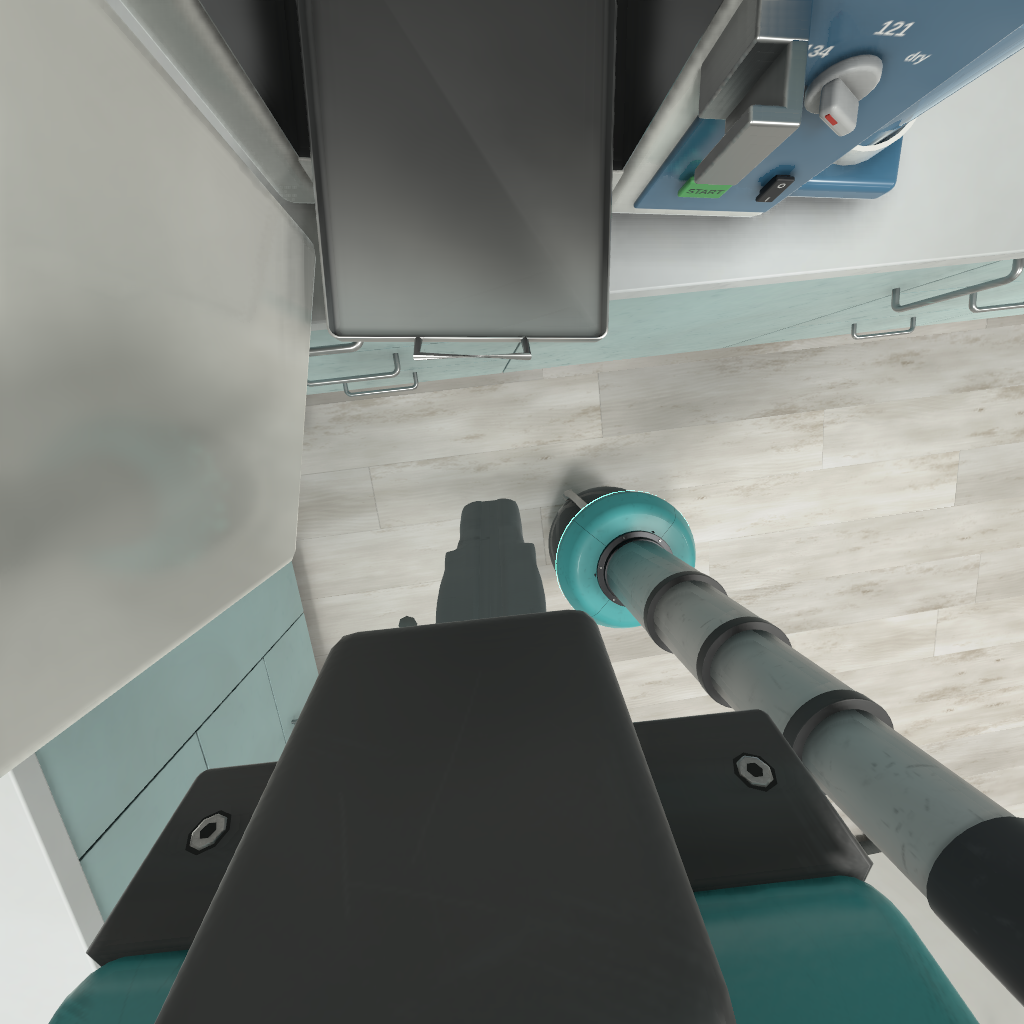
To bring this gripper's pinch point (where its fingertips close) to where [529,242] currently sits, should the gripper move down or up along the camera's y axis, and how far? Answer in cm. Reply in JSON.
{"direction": "up", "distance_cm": 20.7}

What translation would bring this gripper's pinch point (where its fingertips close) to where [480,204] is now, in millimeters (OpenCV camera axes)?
(-15, -230, 144)

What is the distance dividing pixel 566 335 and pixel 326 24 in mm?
256

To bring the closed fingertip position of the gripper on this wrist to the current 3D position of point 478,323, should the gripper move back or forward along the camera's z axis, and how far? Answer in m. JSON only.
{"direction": "forward", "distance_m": 0.160}

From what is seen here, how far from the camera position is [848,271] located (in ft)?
1.473

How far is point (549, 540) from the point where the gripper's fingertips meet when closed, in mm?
1075

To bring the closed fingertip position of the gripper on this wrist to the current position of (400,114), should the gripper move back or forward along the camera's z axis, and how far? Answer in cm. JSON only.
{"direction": "forward", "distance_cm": 12.9}

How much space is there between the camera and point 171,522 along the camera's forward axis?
0.693 feet

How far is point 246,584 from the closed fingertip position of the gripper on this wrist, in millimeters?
227

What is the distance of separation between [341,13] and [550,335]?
0.247 meters

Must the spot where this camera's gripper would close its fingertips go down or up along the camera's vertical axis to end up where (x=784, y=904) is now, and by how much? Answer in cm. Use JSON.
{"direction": "down", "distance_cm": 3.5}

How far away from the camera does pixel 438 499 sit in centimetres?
134.8

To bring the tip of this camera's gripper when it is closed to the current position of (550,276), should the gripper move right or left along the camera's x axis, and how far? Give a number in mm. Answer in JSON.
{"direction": "right", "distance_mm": 38}

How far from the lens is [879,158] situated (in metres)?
0.385

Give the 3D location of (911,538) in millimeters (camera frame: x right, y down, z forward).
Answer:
(1453, 96, 1540)

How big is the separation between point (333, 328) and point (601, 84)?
262 millimetres

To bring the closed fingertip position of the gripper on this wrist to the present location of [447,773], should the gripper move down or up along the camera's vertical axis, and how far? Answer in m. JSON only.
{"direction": "down", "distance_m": 0.018}

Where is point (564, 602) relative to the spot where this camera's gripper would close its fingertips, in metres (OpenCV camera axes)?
(0.189, 0.309, 1.291)

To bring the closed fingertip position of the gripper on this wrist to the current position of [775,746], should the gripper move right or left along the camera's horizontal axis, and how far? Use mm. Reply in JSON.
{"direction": "right", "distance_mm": 42}

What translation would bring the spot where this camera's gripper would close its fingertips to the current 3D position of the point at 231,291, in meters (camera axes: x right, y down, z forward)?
(-0.147, -0.125, 0.065)
